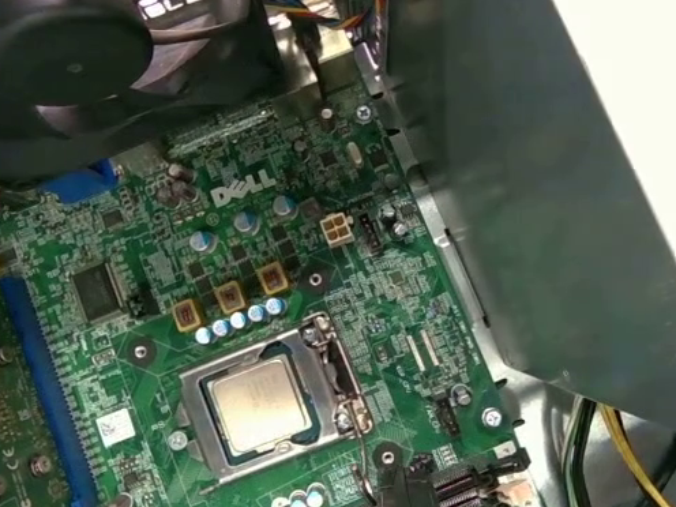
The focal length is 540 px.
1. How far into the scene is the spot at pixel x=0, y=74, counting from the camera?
12.3 cm.
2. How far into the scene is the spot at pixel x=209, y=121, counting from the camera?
22.8 cm.
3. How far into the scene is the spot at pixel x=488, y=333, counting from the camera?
22.0 cm.
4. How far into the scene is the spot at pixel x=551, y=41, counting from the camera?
8.4 cm.
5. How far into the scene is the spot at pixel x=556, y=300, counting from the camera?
12.8 cm.
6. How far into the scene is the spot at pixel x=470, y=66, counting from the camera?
12.4 cm.
